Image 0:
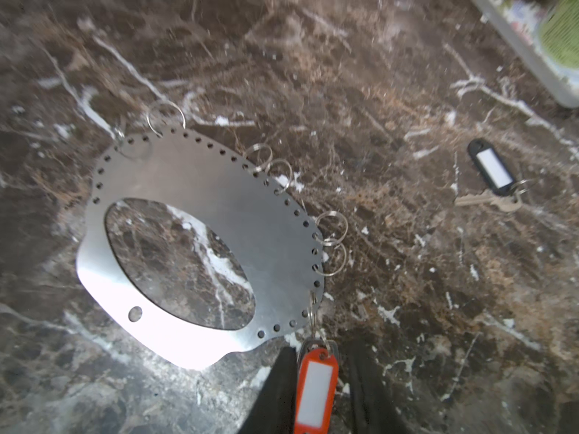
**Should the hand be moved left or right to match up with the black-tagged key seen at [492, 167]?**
Right.

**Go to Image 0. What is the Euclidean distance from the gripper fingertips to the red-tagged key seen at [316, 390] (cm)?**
Approximately 6.1 cm.

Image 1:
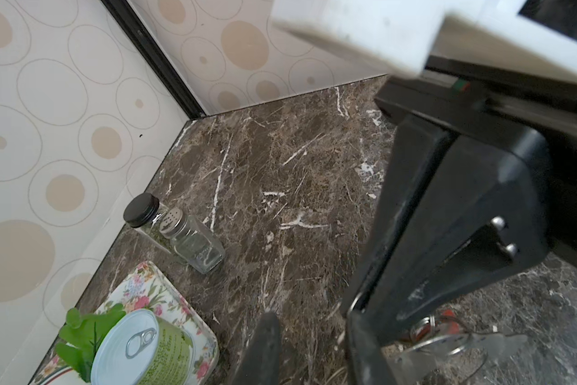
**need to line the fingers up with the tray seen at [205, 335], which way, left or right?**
Left.

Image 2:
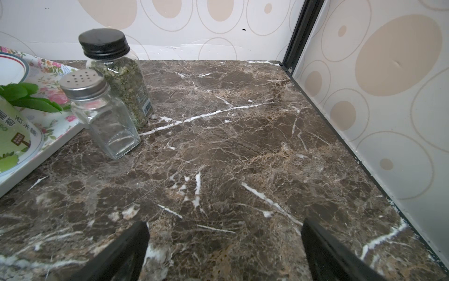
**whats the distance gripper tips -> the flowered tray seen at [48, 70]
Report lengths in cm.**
Approximately 39.8 cm.

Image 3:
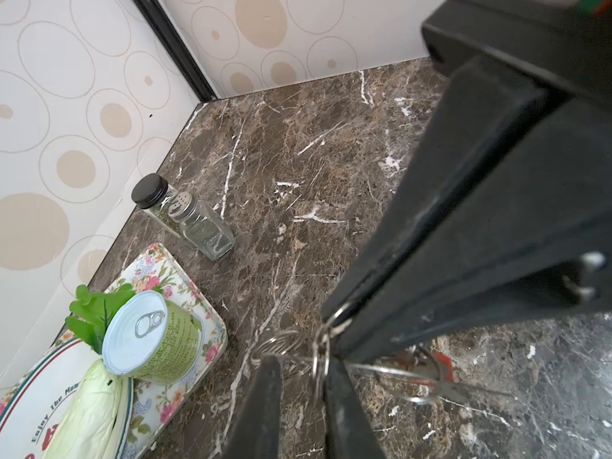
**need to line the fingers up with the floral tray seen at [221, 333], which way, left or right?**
Left.

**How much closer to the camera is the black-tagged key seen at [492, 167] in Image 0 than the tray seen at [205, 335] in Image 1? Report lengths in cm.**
15.9 cm.

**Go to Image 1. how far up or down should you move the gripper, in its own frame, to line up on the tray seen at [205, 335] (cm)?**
Down: 24.2 cm.

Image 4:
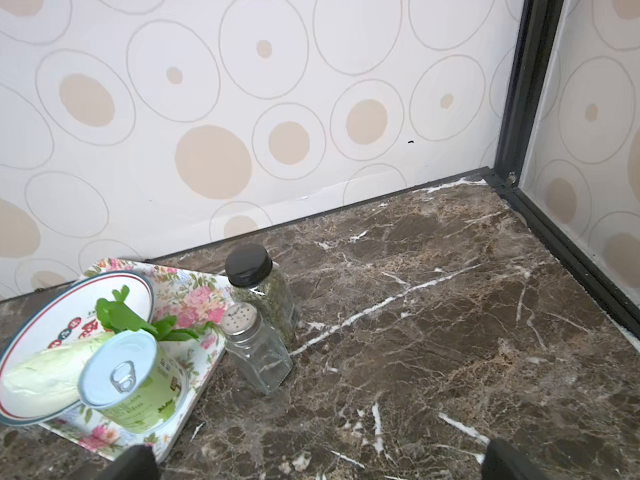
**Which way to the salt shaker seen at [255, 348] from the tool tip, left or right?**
Left.

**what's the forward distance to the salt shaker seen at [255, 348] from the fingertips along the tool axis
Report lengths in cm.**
Approximately 16.8 cm.

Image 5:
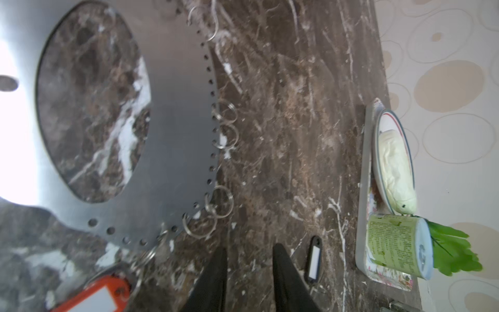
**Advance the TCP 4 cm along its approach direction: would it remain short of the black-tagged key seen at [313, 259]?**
Yes.

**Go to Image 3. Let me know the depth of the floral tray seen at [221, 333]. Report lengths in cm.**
Approximately 32.7 cm.

